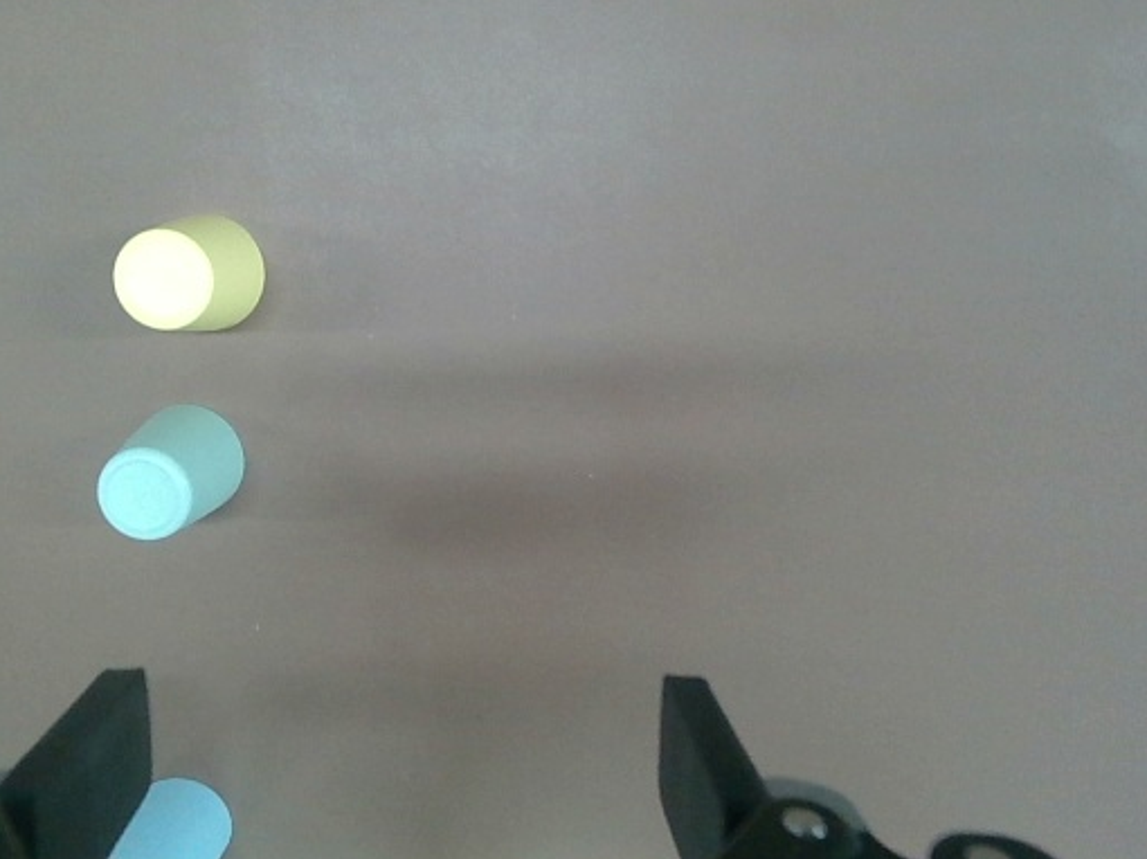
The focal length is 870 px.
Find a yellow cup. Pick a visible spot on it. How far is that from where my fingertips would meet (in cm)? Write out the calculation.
Where the fingertips would meet: at (414, 695), depth ≈ 16.4 cm
Yellow cup: at (192, 273), depth ≈ 48.4 cm
Forward = object depth − fingertip depth = 48.4 − 16.4 = 32.0 cm
Right of the fingertips ≈ -14.5 cm
Down from the fingertips ≈ -11.9 cm
Distance = √(forward² + right² + down²) = √(32.0² + (-14.5)² + (-11.9)²) = 37.1 cm
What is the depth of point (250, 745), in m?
0.623
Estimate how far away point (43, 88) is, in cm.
54.7
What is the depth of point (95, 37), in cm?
54.1
